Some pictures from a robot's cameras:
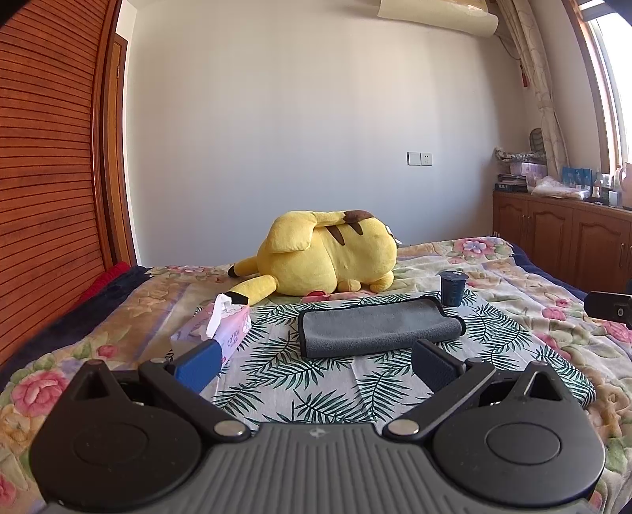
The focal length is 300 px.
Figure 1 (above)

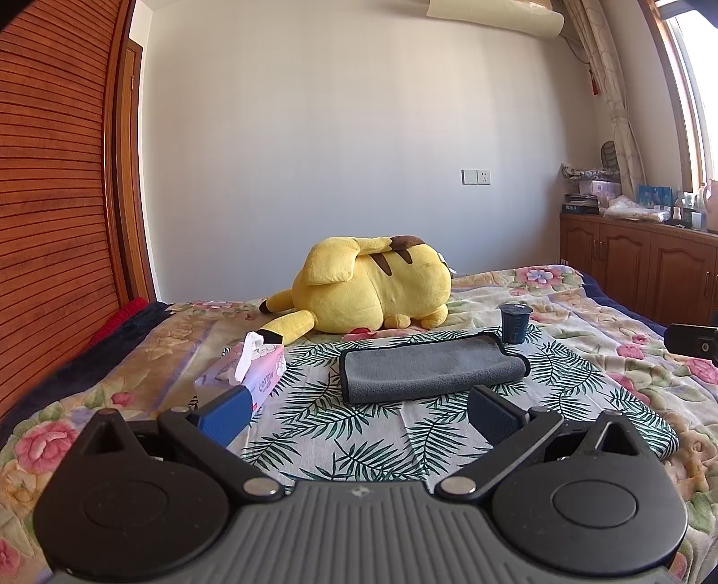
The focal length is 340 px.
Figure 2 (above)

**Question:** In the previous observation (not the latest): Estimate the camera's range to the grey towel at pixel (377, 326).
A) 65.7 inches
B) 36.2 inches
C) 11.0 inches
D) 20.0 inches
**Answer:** D) 20.0 inches

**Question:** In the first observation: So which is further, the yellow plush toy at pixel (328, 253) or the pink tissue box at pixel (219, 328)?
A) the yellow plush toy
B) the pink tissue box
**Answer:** A) the yellow plush toy

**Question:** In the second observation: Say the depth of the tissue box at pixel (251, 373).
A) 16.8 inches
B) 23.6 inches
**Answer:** A) 16.8 inches

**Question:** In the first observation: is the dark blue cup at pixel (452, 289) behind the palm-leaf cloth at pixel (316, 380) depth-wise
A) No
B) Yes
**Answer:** B) Yes

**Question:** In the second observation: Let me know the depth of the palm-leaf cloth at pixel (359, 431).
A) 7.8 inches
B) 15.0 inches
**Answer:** B) 15.0 inches

